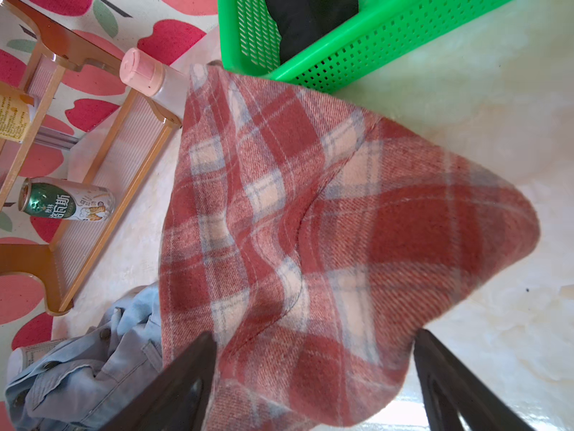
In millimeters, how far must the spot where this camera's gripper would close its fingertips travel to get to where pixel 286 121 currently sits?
159

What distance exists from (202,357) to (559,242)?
252 mm

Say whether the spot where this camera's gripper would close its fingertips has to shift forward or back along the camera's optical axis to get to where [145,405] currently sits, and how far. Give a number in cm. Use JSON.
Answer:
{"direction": "back", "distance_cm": 3.0}

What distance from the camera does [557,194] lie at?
168 mm

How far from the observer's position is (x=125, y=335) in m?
0.386

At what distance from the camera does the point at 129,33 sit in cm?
48.7

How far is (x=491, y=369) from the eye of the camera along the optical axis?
18.0 cm

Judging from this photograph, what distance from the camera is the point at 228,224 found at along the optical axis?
0.265 meters

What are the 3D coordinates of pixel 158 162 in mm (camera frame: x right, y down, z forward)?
(-243, -95, 488)

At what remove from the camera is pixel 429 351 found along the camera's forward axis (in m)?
0.080

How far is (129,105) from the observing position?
1.786 ft

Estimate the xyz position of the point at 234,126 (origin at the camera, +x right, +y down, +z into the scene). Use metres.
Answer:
(-0.050, -0.082, 0.239)

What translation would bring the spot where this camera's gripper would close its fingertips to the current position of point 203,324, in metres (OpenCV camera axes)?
(-0.089, 0.049, 0.147)

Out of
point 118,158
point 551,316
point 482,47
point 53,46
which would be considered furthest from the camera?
point 118,158

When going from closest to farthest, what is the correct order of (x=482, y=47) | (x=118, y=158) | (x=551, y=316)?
(x=551, y=316), (x=482, y=47), (x=118, y=158)

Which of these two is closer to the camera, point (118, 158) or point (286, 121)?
point (286, 121)

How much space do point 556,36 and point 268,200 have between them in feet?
0.916

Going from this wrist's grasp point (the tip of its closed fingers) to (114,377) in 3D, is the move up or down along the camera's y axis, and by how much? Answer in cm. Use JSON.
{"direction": "down", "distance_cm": 15.8}

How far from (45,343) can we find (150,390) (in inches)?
28.46

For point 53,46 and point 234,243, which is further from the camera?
point 53,46

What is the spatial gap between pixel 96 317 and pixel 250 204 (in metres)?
0.512

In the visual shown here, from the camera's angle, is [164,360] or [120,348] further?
[120,348]

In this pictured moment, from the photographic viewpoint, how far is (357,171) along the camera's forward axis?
0.156 meters

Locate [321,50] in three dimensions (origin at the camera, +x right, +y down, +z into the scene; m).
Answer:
(0.030, -0.130, 0.198)

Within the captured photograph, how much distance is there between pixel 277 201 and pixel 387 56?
0.177m

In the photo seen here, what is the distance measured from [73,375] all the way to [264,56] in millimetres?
481

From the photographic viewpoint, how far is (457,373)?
67mm
